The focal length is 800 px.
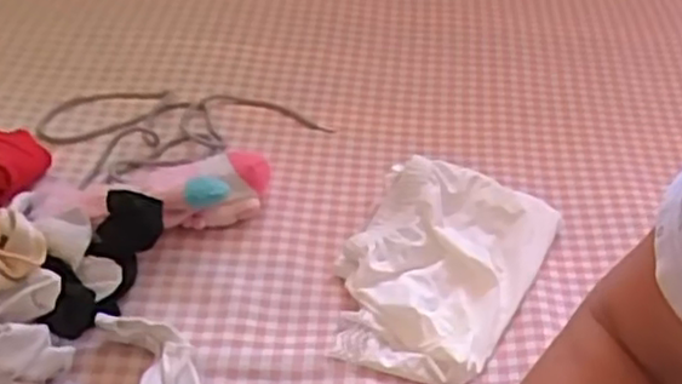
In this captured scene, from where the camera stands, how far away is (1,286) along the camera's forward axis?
568 millimetres

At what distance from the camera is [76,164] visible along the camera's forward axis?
2.566 ft

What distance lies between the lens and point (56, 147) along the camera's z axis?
788 mm

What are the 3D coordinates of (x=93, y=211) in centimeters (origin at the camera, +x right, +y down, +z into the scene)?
(-19.8, 1.8, 67.5)

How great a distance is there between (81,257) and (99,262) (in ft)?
0.045

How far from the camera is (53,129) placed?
2.682ft

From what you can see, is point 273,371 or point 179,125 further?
point 179,125

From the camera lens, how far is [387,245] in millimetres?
659

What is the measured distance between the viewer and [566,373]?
0.327 m

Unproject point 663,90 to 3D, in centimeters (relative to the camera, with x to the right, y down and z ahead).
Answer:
(37.3, -11.7, 89.9)

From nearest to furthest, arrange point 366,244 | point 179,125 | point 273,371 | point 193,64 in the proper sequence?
point 273,371 < point 366,244 < point 179,125 < point 193,64

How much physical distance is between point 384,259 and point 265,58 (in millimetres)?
351

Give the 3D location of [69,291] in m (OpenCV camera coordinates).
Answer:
(-0.194, 0.074, 0.597)

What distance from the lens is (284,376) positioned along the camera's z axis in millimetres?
598

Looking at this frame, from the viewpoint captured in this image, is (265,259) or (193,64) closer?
(265,259)

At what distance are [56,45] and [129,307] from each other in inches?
15.32

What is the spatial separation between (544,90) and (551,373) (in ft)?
1.868

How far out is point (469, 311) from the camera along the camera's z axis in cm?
63.2

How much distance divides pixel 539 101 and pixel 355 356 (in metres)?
0.390

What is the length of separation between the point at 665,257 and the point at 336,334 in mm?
365

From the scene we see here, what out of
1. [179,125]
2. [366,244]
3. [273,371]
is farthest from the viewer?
[179,125]

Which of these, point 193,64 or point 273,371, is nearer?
point 273,371

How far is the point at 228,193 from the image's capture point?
0.675 m
